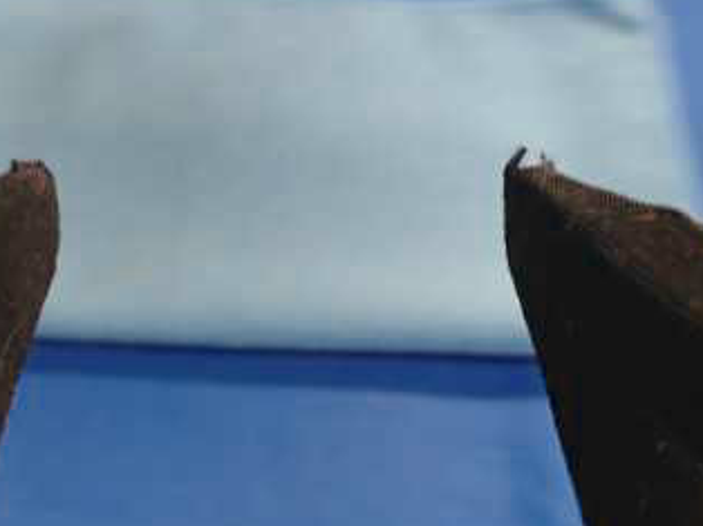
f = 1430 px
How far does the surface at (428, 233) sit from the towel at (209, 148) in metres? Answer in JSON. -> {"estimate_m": 0.069}
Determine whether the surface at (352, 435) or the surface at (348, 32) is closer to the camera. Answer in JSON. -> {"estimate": "surface at (352, 435)"}
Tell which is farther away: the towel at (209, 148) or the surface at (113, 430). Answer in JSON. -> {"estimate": "towel at (209, 148)"}
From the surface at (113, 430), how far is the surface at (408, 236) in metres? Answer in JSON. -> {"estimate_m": 0.099}
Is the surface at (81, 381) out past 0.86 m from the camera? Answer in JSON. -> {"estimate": false}
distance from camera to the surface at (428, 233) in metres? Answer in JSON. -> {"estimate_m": 0.398}
